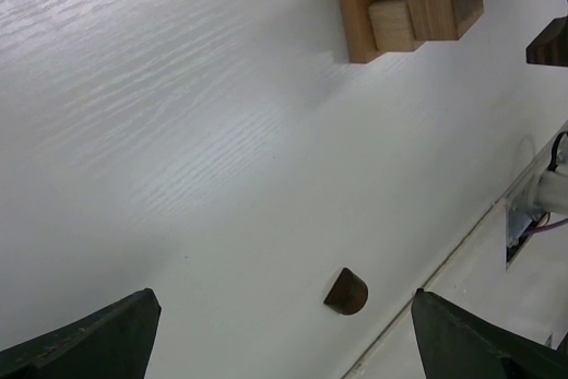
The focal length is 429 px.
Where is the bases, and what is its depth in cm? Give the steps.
Pixel: (346, 292)
Endpoints: (338, 313), (358, 278)
Size in pixels = √((358 - 338)² + (313 - 278)²) = 40 px
Physical size ≈ 3.4 cm
Depth = focal length · physical size / size in pixels = 429 · 3.4 / 40 = 36.5 cm
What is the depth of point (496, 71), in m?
0.428
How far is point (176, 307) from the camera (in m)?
0.259
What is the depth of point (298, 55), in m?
0.262
